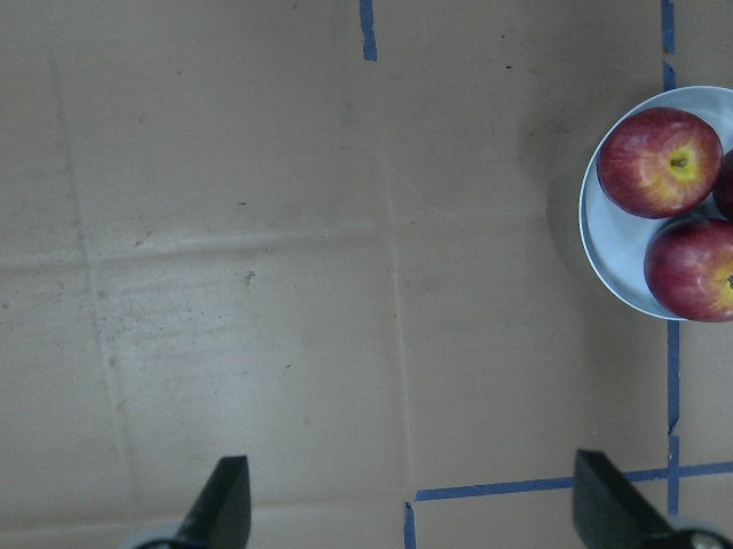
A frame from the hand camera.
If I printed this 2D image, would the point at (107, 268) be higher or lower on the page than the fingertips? higher
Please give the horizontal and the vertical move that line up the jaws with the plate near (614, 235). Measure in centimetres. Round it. right: 19 centimeters, up: 6 centimeters
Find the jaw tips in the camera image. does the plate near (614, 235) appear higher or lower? higher
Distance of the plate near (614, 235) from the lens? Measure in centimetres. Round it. 43 centimeters
